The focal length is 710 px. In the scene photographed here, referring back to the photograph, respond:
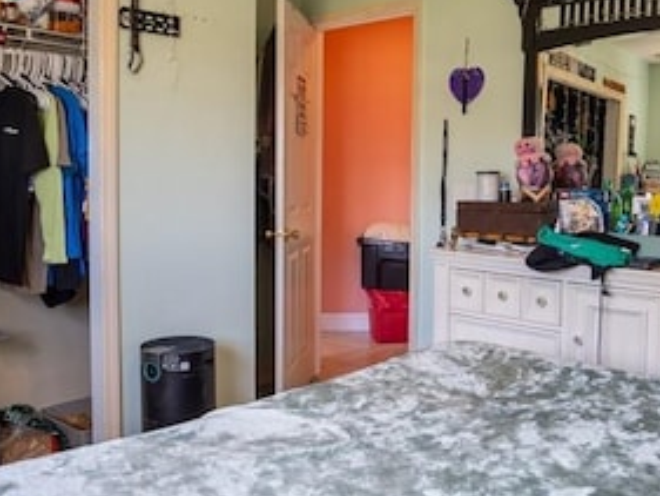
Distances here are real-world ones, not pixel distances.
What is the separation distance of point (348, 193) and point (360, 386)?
12.6 ft

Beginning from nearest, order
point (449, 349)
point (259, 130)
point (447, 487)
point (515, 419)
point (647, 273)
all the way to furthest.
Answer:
point (447, 487) < point (515, 419) < point (449, 349) < point (647, 273) < point (259, 130)

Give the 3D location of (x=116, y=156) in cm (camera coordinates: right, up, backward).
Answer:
(-82, 36, -281)

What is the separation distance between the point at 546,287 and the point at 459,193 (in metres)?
0.94

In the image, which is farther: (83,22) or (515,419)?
(83,22)

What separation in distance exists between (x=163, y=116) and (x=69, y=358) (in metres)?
1.39

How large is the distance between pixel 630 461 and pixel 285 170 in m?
2.33

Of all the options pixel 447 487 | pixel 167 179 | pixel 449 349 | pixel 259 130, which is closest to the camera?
pixel 447 487

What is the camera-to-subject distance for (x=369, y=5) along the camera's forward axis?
3901mm

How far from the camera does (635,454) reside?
1.29 metres

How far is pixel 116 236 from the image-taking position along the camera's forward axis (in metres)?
2.84

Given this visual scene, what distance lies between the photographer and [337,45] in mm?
5346

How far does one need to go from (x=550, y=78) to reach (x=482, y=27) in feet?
1.53

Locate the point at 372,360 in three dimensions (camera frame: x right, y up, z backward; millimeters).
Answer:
(284, -715, -4619)

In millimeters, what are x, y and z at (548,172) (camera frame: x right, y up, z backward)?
(982, 340, -3105)

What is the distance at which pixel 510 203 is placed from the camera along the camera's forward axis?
3149 millimetres

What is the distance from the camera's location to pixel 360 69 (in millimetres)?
5303

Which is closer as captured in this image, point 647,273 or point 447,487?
point 447,487

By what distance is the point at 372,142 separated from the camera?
536cm

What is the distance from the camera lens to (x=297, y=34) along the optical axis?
3.48 m

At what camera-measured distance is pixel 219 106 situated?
3.12 meters

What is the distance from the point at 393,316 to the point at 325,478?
3823 millimetres

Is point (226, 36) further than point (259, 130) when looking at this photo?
No
